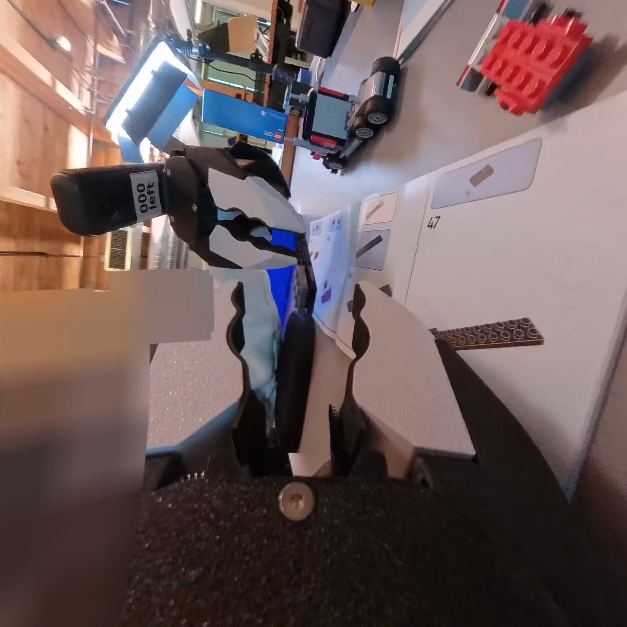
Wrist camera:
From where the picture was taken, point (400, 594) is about 4 cm away.
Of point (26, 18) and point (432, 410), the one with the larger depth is point (26, 18).
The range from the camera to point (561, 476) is 8 cm.
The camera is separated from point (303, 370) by 35 cm.
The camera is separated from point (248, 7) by 429 cm.
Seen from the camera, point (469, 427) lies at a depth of 7 cm.
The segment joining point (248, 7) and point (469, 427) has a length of 651 cm.
